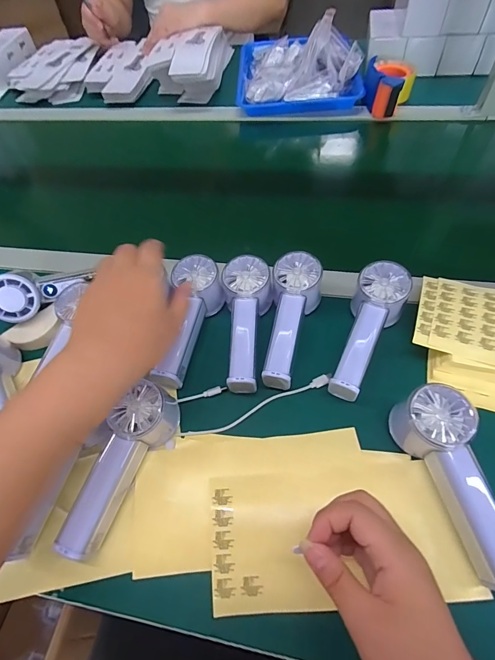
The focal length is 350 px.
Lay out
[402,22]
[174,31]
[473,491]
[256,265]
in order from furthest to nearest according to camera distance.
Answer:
[174,31]
[402,22]
[256,265]
[473,491]

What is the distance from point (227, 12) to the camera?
83.1 cm

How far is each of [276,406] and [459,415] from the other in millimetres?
168

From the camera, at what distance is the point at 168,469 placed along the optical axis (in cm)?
35.0

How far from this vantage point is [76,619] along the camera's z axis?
21.85 inches

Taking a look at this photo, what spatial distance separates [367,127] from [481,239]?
0.46 metres

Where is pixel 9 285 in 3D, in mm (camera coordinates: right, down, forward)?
(-278, -52, 413)

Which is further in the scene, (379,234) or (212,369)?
(379,234)

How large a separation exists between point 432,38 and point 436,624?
91.4 centimetres

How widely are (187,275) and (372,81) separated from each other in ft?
1.90

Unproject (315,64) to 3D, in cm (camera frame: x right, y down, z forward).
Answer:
(13.2, -51.1, 68.0)

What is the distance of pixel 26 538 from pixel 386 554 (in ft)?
0.96

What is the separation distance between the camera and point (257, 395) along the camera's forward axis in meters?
0.38

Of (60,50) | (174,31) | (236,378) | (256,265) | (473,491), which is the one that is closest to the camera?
(473,491)

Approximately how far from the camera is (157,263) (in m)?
0.31

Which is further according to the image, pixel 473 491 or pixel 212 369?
pixel 212 369

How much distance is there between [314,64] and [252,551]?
80.4 centimetres

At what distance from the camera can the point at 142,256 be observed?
309mm

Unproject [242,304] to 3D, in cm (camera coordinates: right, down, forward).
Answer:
(-0.5, -2.9, 39.7)

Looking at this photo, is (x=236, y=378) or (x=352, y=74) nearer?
(x=236, y=378)

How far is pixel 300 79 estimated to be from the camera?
27.14 inches

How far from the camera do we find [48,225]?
1.84m

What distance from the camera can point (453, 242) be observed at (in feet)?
3.00
